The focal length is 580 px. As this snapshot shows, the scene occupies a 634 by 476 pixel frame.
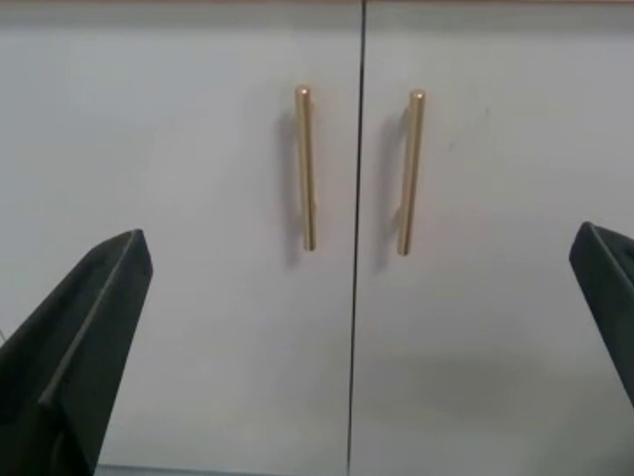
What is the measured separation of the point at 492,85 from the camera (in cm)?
40.0

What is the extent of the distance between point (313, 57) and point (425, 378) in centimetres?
37.7

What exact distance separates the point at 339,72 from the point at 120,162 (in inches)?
7.36

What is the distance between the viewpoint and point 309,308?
0.552 m

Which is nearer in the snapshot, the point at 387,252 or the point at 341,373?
the point at 387,252

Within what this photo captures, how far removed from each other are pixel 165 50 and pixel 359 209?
189mm

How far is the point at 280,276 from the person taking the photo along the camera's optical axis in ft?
1.732

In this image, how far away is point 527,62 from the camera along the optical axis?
1.275 feet

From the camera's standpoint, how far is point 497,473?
752 millimetres

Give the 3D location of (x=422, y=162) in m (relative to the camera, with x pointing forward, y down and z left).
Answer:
(0.443, -0.058, -0.080)

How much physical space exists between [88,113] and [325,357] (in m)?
0.331

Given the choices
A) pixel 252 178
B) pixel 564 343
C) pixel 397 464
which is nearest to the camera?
pixel 252 178

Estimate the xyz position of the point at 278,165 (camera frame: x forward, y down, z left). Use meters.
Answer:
(0.449, -0.056, 0.030)

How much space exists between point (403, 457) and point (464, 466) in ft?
0.280

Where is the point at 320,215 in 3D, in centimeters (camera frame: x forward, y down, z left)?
(47.9, -1.9, -0.2)

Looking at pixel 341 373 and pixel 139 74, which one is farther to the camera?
pixel 341 373

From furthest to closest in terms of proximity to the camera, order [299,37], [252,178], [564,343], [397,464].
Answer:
1. [397,464]
2. [564,343]
3. [252,178]
4. [299,37]

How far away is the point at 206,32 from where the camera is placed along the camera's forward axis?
0.384 metres

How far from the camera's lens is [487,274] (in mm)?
517

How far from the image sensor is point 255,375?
625 mm

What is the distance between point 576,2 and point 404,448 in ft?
1.813

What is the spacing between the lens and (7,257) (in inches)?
20.75

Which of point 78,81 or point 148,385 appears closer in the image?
point 78,81
